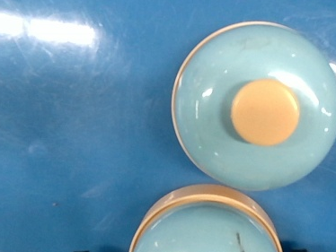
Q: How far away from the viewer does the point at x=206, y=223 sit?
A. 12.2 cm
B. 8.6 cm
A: A.
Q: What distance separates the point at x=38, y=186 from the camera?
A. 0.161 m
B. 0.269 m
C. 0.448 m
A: A.
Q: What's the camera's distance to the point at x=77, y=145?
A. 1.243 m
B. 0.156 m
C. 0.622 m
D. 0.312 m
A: B.
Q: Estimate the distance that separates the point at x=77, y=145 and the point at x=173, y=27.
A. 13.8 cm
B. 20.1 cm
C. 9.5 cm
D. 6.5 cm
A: D.
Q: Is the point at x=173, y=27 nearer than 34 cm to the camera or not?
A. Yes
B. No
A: A.
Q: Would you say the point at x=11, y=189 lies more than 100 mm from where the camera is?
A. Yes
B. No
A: A.
